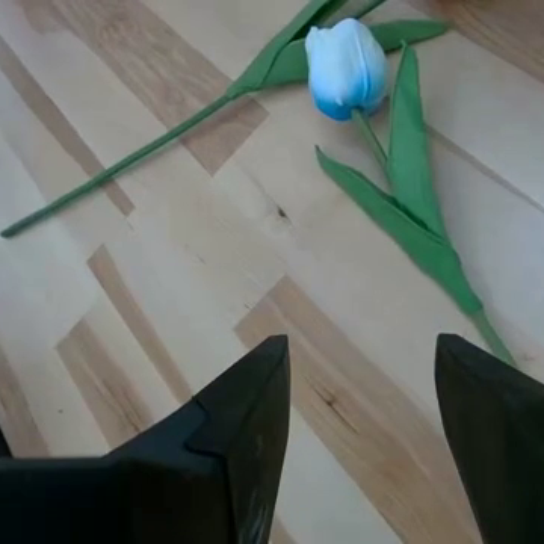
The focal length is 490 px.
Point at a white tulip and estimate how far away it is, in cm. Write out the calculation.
Position in the image: (346, 68)
Endpoints: (307, 80), (386, 58)
Apparent span = √((386 − 307)² + (80 − 58)²) = 82 px
Real span ≈ 3.7 cm
Distance = focal length × real span / apparent span = 490 × 3.7 / 82 = 22.1 cm
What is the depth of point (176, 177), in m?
0.277
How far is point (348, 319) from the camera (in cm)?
21.8
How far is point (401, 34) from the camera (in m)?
0.242
